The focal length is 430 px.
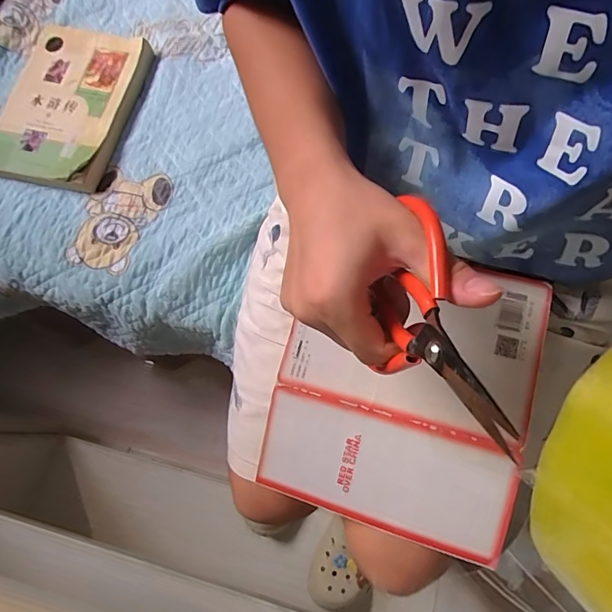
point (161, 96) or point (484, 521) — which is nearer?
point (484, 521)

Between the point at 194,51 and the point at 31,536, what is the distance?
0.694 meters

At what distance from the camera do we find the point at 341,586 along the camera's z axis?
72.2 cm

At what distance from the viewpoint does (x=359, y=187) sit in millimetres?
242

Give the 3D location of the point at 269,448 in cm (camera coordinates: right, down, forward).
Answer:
(-3.2, 12.8, 38.4)

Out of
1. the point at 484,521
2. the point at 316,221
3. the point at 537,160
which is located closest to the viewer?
the point at 316,221

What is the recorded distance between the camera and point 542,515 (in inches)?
4.86

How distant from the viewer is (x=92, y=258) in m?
0.561

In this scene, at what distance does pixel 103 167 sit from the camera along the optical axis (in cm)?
59.6

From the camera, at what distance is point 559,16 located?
0.201 m

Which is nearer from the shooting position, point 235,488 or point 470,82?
point 470,82

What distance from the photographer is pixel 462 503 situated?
1.097ft

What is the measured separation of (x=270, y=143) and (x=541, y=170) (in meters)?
0.179

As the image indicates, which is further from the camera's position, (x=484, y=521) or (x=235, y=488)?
(x=235, y=488)

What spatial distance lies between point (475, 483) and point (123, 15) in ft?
2.599

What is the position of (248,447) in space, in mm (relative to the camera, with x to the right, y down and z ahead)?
(-53, 133, 403)

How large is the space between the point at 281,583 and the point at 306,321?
753 mm

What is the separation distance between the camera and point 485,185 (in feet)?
0.988

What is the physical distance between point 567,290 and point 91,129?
24.03 inches

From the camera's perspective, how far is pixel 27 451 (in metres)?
0.842

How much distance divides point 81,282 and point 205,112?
0.934 feet

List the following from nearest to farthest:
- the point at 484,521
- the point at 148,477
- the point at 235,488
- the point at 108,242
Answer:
1. the point at 484,521
2. the point at 235,488
3. the point at 108,242
4. the point at 148,477

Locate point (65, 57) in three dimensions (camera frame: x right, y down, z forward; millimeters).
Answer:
(-343, -355, 641)
